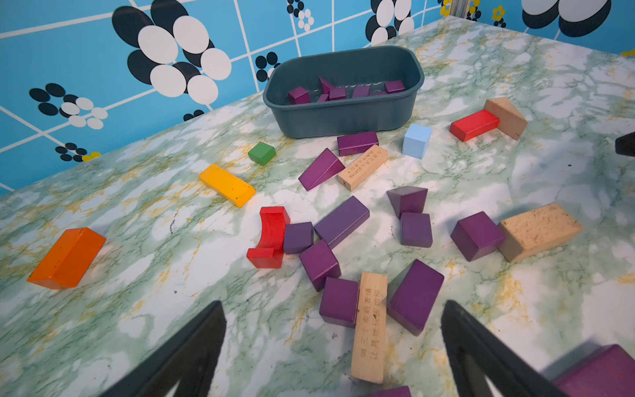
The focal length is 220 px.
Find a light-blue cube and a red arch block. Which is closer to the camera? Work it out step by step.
Light-blue cube: at (417, 134), depth ~ 30.0 cm
Red arch block: at (265, 255), depth ~ 22.3 cm
Comparison: 22.3 < 30.0
Answer: red arch block
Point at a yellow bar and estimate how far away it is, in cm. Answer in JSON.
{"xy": [236, 191], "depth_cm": 30.1}
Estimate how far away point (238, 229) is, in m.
0.281
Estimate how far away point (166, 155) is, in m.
0.396
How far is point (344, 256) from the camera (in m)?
0.241
